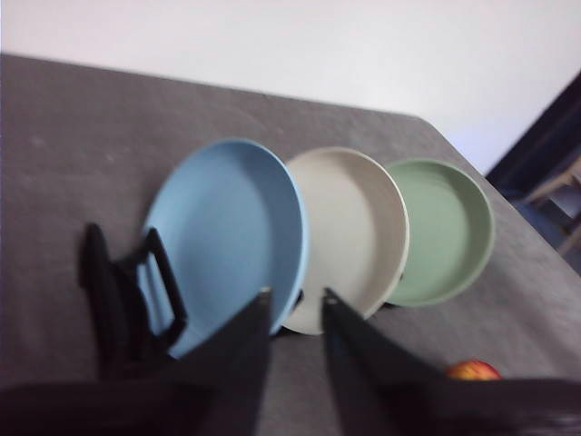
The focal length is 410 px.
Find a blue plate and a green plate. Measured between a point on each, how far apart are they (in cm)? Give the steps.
Blue plate: pixel (229, 215), depth: about 39.1 cm
Green plate: pixel (448, 208), depth: about 53.8 cm
Difference in the image plane: about 26.2 cm
Depth difference = 53.8 - 39.1 = 14.7 cm
Straight-line distance = sqrt(difference in the image plane^2 + depth difference^2) = sqrt(26.2^2 + 14.7^2) = 30.0 cm
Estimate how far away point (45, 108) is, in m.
0.557
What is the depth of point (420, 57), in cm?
98.4
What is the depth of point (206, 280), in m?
0.389
